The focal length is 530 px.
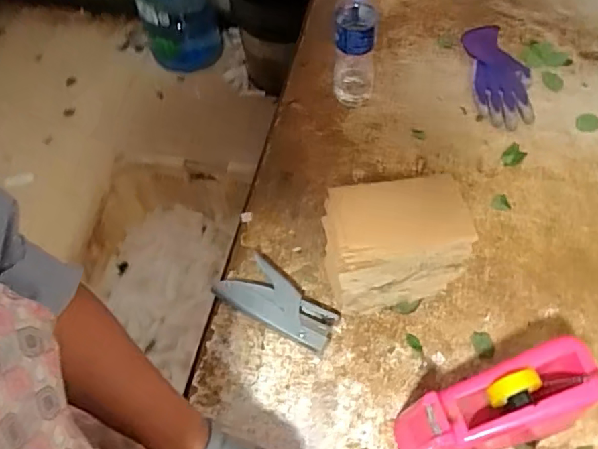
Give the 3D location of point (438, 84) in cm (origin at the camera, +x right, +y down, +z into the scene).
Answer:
(23.2, -23.2, 85.4)

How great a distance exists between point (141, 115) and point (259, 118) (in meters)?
0.427

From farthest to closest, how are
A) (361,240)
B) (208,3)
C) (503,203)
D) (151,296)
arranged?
(208,3)
(151,296)
(503,203)
(361,240)

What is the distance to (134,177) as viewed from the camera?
1346 mm

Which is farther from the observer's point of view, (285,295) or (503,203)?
(503,203)

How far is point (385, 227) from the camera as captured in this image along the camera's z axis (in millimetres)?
571

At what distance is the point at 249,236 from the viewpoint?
72.4 centimetres

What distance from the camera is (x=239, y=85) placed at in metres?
1.892

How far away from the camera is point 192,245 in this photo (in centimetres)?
136.6

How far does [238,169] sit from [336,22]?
64.8 cm

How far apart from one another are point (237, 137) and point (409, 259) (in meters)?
1.427

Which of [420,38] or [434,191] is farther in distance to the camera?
[420,38]

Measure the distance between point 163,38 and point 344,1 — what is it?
4.693 ft

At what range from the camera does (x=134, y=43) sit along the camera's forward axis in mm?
2015

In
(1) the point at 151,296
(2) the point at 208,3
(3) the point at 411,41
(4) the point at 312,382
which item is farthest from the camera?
(2) the point at 208,3

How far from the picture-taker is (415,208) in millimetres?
571

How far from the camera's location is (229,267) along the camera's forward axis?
2.353 feet

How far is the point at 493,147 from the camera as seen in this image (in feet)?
2.565

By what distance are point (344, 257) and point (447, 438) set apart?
0.198m

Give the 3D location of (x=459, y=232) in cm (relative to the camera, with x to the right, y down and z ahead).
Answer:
(17.0, 0.9, 55.0)

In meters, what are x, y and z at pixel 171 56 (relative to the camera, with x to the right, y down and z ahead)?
(-0.464, -0.617, 1.977)

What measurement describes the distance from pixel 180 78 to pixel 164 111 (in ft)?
0.482

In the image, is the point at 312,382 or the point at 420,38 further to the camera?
the point at 420,38
